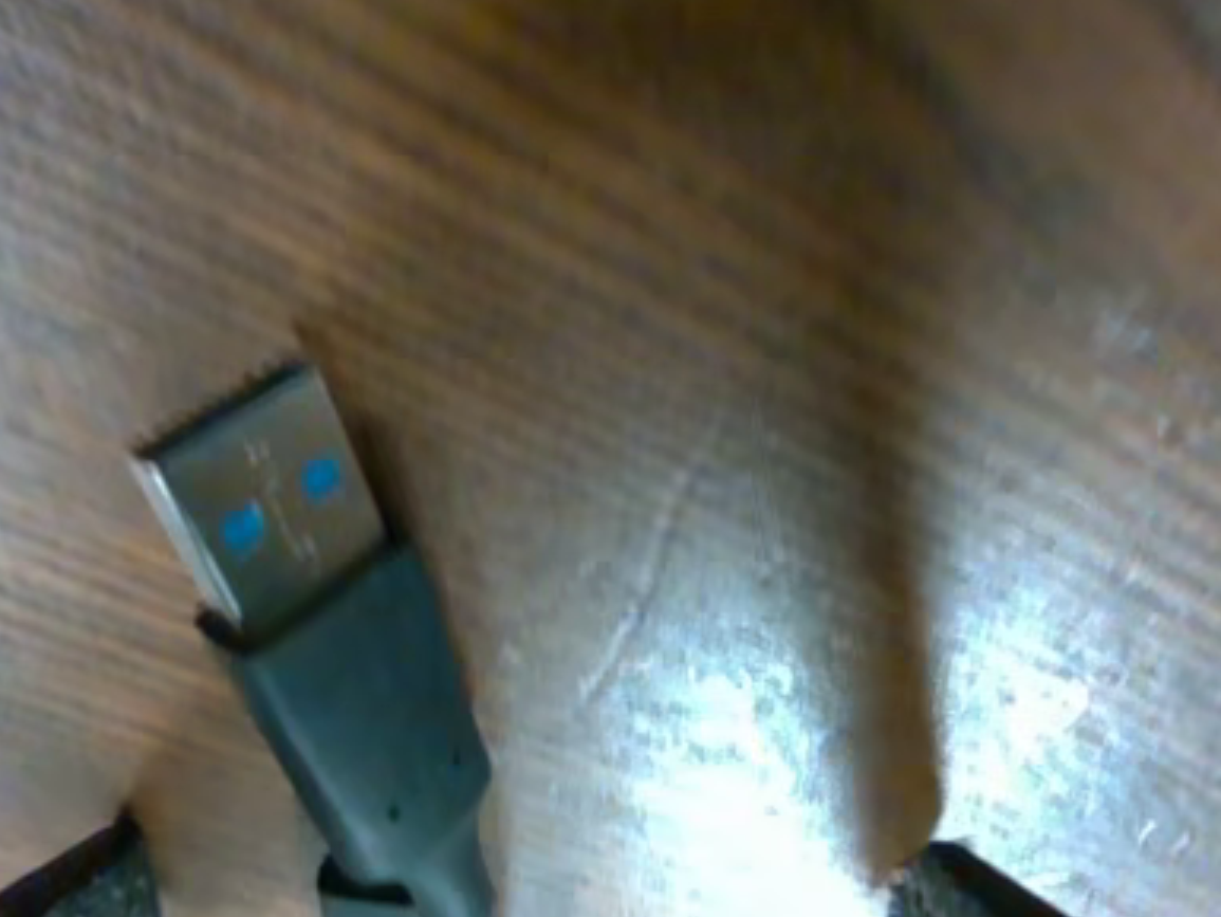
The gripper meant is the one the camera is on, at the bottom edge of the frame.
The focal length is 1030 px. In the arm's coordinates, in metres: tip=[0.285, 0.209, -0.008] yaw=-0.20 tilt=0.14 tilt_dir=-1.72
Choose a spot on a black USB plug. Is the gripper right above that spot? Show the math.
Black USB plug: pixel (318, 620)
Going straight down, the gripper lands at: (541, 859)
Gap right in the image: about -0.016 m
Gap up in the image: about 0.034 m
Image right, in the arm's axes = (cos(yaw), sin(yaw)) = (cos(-0.20), sin(-0.20)) = (0.980, -0.199)
Image up, in the arm's axes = (-sin(yaw), cos(yaw)) = (0.199, 0.980)
Move = gap right * image right + gap up * image up = -0.016 * (0.980, -0.199) + 0.034 * (0.199, 0.980) = (-0.009, 0.037) m
Target = tip + move = (0.285, 0.209) + (-0.009, 0.037) = (0.276, 0.246) m
Distance to move = sqrt((-0.009)^2 + 0.037^2) = 0.038 m
Lined up (within 0.02 m)? 0.038 >= 0.02, so no
